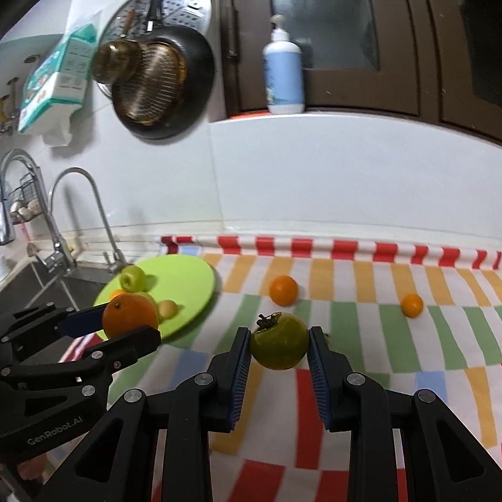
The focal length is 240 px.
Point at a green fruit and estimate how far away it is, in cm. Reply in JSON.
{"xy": [278, 344], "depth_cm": 10.5}
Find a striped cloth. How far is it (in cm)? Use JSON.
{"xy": [478, 346], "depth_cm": 23.1}
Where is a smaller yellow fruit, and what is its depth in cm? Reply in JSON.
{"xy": [413, 306], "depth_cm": 28.4}
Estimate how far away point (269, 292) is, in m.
0.33
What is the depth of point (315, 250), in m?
0.42
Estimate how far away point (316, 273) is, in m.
0.39
